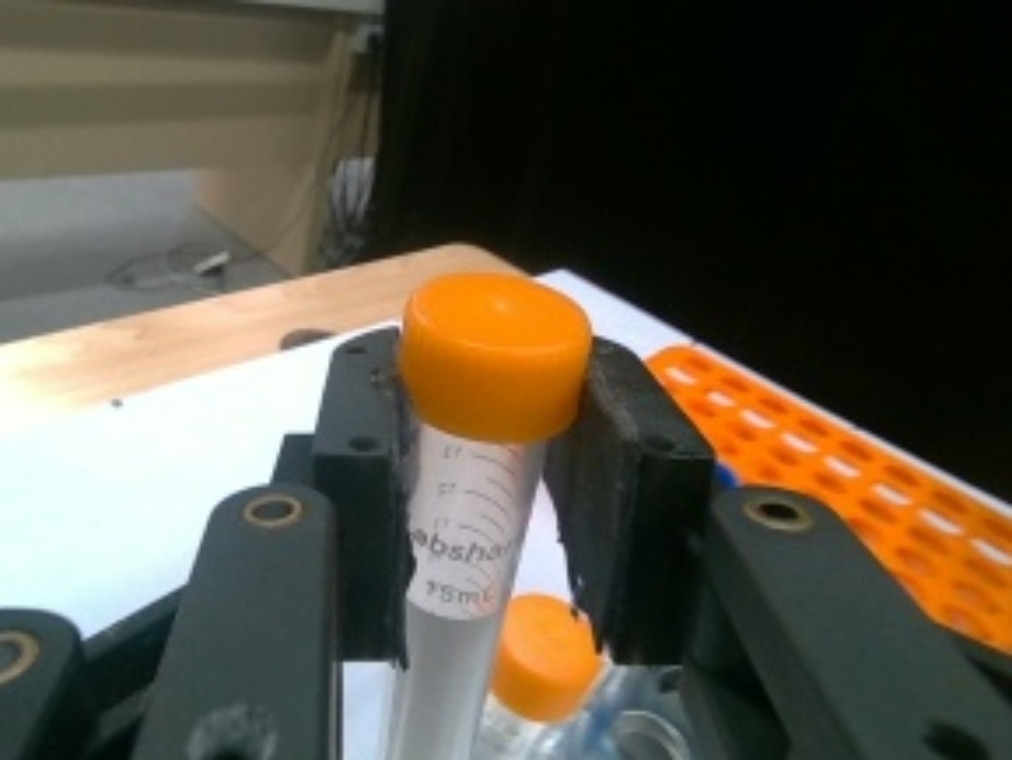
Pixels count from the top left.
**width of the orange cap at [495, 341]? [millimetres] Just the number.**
23

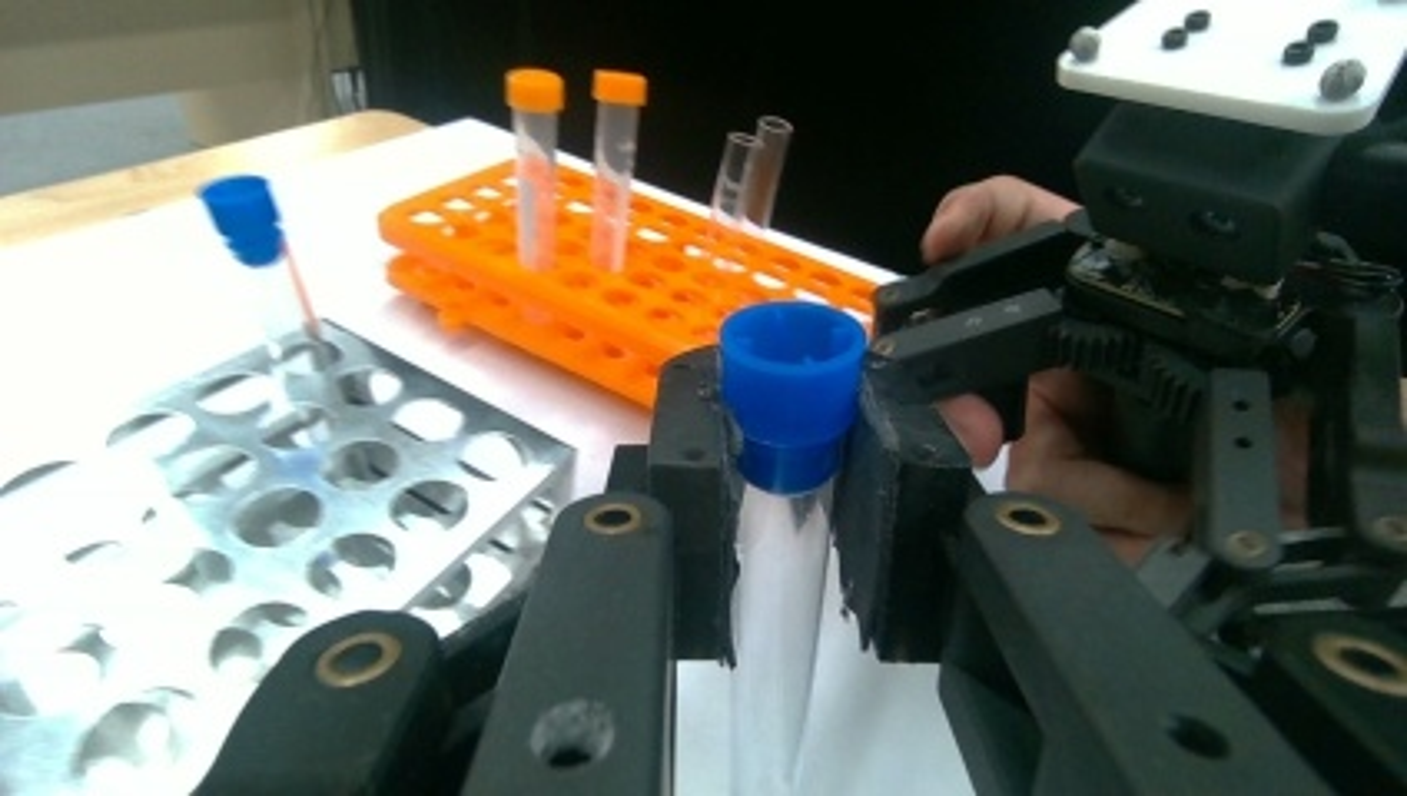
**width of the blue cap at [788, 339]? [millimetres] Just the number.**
17

